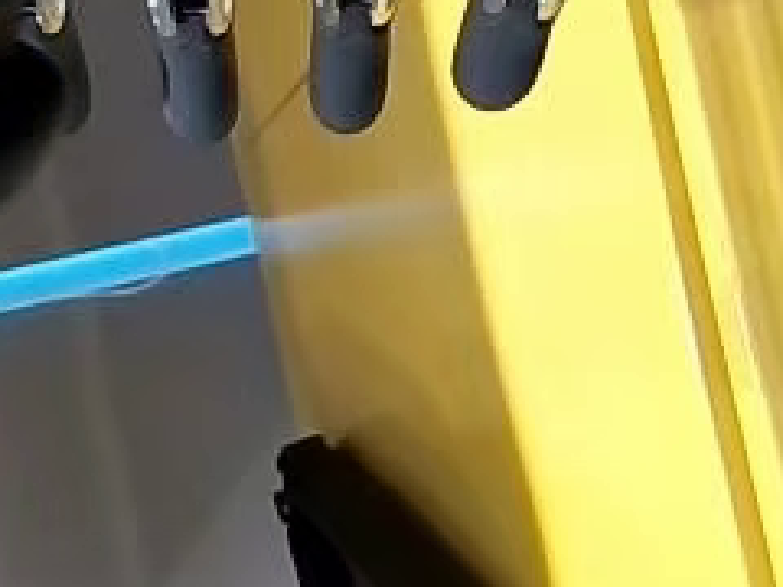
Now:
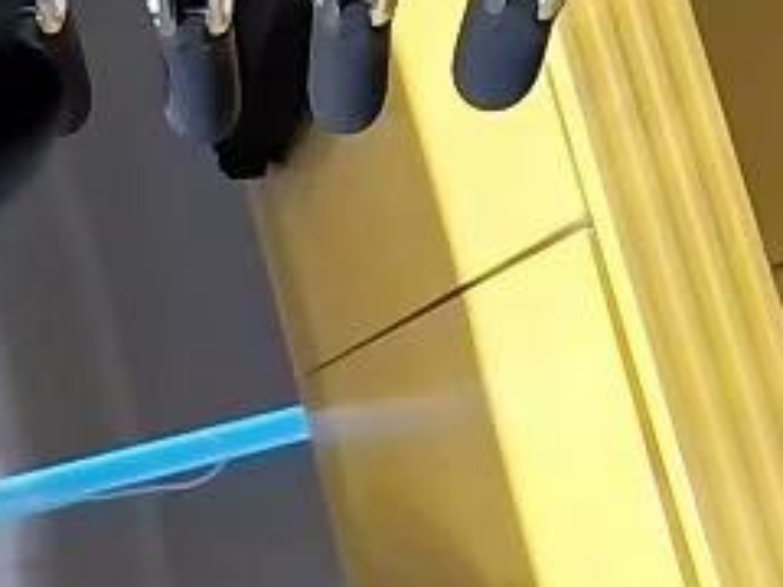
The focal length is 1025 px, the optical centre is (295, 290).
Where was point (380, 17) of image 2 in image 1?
on the gripper
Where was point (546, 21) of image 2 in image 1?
on the gripper
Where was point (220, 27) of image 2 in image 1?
on the gripper
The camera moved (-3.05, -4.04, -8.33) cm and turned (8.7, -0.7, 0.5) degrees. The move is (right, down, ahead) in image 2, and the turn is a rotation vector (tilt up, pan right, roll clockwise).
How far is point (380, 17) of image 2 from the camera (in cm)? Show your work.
In image 1: it moves with the camera, so can't triangulate
Estimated depth ≈ 16.9 cm
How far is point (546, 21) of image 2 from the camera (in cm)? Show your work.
In image 1: it moves with the camera, so can't triangulate
Estimated depth ≈ 15.3 cm
